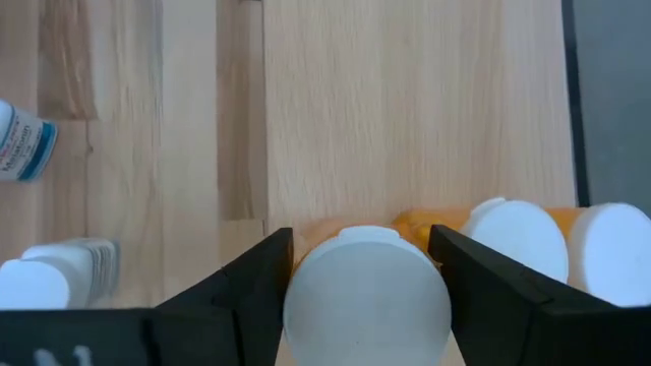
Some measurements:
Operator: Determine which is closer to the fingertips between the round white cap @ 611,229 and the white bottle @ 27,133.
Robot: the round white cap
